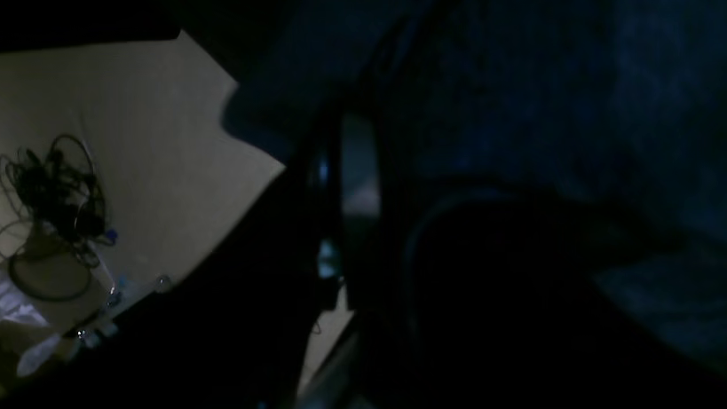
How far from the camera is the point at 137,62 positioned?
53.96 inches

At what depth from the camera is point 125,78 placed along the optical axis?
1421 mm

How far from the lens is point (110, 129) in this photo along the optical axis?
1559 millimetres

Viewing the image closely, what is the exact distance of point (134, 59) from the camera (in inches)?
53.99

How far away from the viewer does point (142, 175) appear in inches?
62.18

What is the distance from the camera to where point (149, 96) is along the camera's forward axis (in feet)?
4.616

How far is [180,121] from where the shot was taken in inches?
54.60

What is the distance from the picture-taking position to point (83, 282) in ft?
6.526
